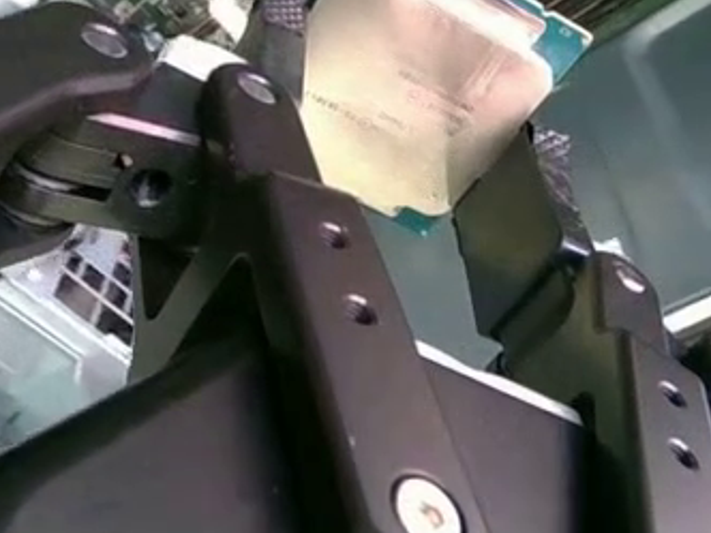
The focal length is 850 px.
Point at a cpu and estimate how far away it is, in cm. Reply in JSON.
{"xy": [425, 67], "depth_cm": 14.3}
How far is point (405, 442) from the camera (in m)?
0.067
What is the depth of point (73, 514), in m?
0.056
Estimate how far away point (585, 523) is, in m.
0.079
